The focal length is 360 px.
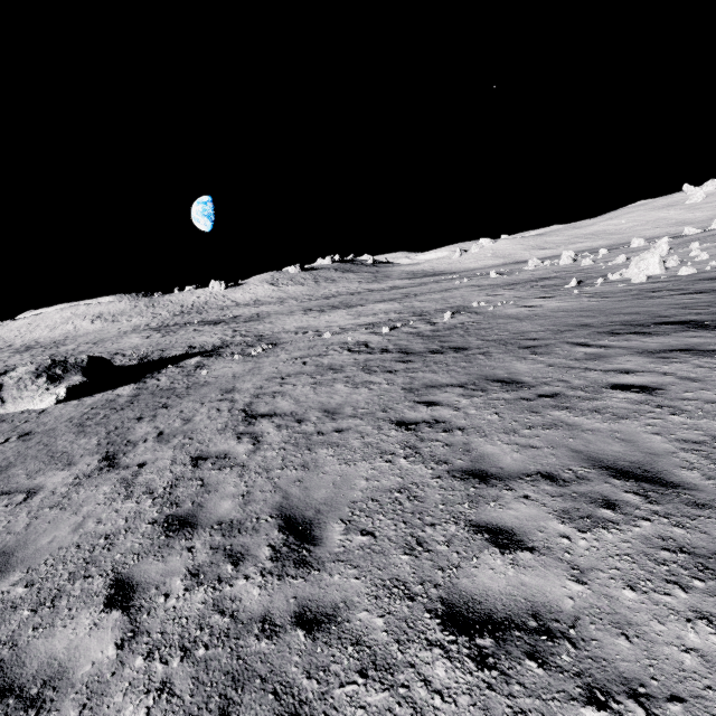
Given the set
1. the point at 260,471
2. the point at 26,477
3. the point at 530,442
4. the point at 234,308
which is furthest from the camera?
the point at 234,308

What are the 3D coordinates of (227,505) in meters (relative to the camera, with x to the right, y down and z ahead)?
(-1.91, 2.15, 5.24)

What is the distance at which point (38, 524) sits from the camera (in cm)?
575

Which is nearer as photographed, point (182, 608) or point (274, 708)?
point (274, 708)

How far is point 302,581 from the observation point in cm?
360

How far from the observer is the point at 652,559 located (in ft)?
10.3

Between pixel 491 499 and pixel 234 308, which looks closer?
pixel 491 499

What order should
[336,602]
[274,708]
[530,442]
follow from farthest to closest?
[530,442] > [336,602] > [274,708]

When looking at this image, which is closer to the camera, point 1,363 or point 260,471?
point 260,471

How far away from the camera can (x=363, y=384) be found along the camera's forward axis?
10.1 meters

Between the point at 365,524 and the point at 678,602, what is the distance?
2822 millimetres

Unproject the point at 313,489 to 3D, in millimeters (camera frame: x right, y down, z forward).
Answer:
(-645, 1919, 5227)

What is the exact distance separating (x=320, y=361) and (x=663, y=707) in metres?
12.8

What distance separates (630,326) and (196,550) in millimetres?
12658

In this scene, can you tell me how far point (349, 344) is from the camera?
56.2 ft

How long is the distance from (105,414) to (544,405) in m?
13.9

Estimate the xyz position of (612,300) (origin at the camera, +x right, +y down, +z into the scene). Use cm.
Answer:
(1111, -251, 1562)

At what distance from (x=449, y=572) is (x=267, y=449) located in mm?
4416

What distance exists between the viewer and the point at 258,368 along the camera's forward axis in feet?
51.8

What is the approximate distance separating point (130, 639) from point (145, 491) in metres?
3.23

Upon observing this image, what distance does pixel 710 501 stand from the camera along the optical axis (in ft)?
12.0

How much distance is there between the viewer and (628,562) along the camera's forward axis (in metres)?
3.15

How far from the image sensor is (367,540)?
3.99 meters
